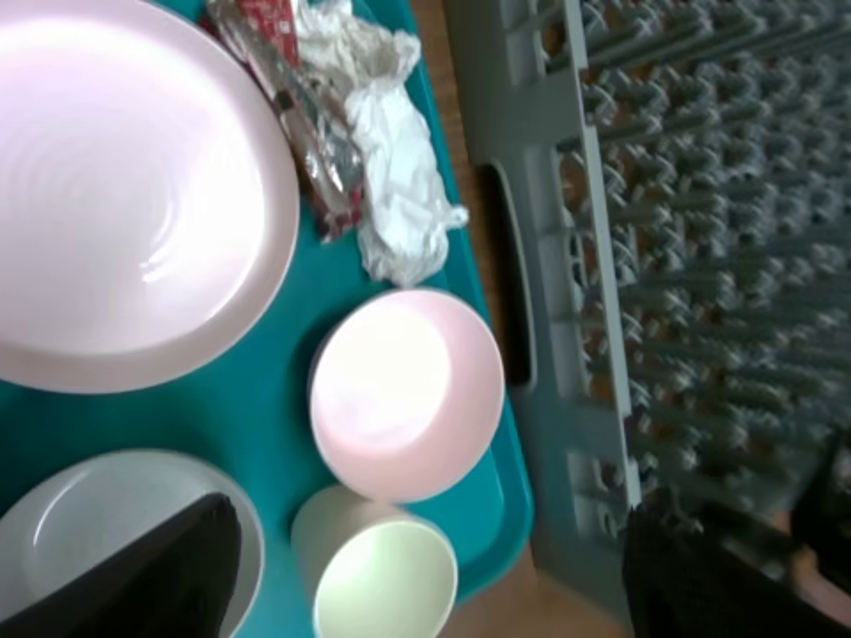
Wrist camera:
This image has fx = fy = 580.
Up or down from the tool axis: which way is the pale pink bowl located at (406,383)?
down
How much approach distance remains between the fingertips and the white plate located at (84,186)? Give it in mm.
205mm
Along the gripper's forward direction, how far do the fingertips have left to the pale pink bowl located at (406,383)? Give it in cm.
24.3cm
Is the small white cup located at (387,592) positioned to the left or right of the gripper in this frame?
left
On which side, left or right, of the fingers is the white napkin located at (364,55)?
left
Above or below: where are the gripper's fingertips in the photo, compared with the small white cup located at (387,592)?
above
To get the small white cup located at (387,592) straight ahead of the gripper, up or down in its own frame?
down
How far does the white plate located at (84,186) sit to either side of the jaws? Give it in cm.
left 16.9cm
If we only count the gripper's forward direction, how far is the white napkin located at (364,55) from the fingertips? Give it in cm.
27.6cm
